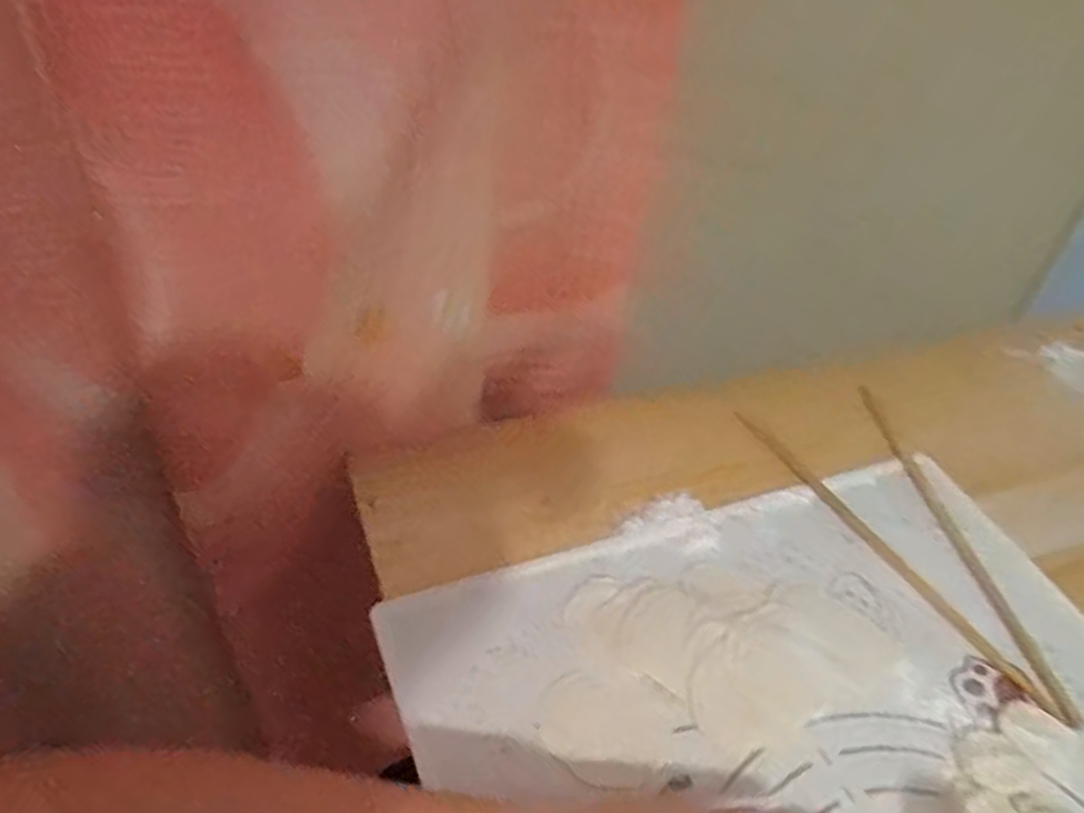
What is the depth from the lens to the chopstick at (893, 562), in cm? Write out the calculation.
Opposite edges: (736, 415), (1052, 708)
True span parallel to the image plane: about 27.3 cm
Span in the image = sqrt((1052 - 736)^2 + (708 - 415)^2) = 431 px
Focal length: about 830 px
Distance = focal length * true span / span in the image = 830 * 27.3 / 431 = 52.6 cm
